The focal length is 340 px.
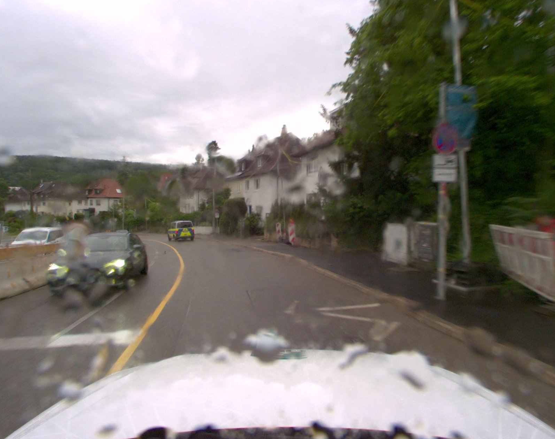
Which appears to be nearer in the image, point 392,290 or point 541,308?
point 541,308

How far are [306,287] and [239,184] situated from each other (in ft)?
108

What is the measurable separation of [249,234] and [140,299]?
2314 cm

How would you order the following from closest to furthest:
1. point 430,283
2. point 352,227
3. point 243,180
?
point 430,283 < point 352,227 < point 243,180

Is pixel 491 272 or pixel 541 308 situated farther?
pixel 491 272

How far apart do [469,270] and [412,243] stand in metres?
3.24

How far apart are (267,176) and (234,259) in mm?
17612

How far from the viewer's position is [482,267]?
24.6 ft

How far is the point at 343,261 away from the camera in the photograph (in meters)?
12.4

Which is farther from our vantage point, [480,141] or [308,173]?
[308,173]

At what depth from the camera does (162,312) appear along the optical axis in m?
6.59

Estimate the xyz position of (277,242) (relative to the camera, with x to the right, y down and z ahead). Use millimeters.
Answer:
(-34, 1560, 23602)

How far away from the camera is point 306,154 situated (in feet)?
80.0

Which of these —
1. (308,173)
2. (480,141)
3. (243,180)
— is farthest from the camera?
(243,180)

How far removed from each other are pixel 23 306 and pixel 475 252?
10639mm

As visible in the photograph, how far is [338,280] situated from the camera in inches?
343

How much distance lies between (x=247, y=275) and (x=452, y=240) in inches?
240

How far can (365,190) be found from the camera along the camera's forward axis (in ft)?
45.7

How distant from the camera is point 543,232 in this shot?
533cm

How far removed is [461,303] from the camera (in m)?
6.01

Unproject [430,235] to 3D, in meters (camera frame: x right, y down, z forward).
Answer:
(4.07, 0.41, 9.02)

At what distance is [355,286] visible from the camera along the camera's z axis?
7.89m

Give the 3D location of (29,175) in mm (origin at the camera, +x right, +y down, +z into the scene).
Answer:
(-34838, -6117, 47194)
